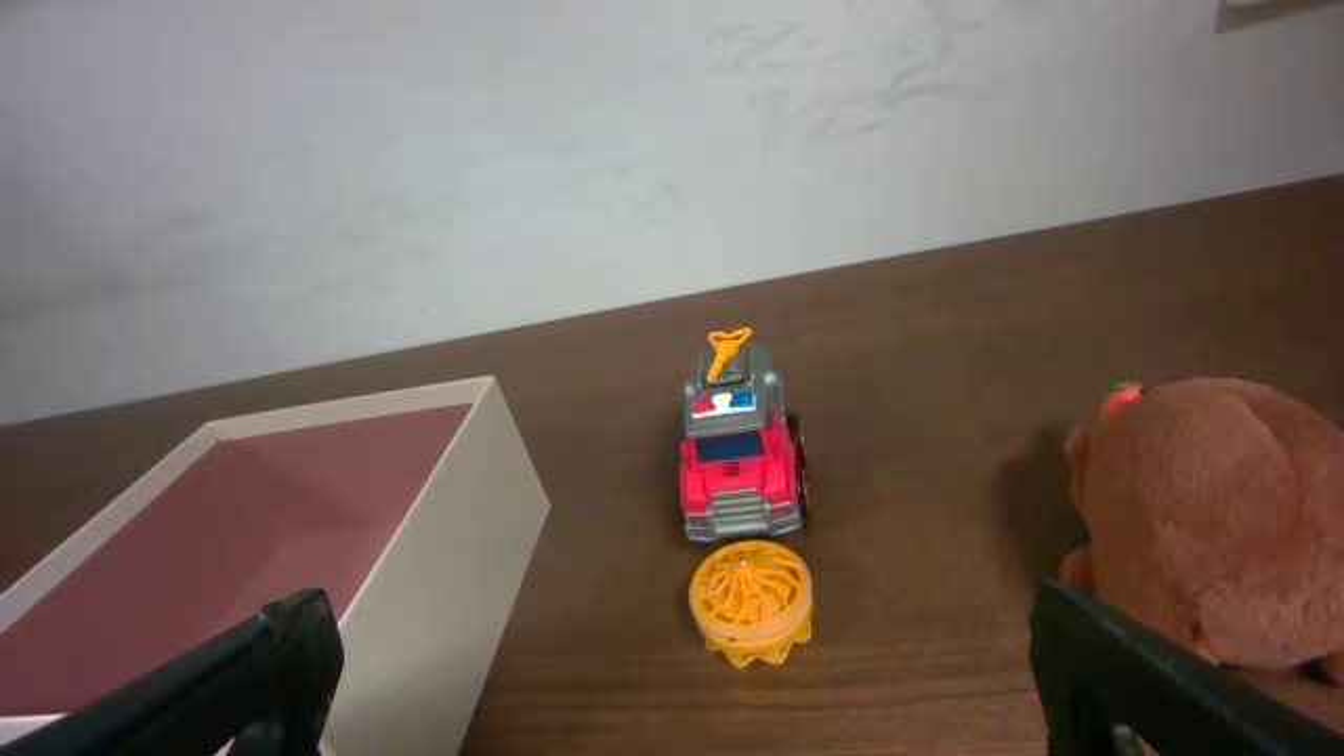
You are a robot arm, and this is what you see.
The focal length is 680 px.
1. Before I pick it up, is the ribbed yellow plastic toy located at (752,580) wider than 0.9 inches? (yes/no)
yes
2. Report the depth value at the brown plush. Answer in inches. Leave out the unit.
8.5
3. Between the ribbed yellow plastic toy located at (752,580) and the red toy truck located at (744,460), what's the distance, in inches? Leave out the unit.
2.4
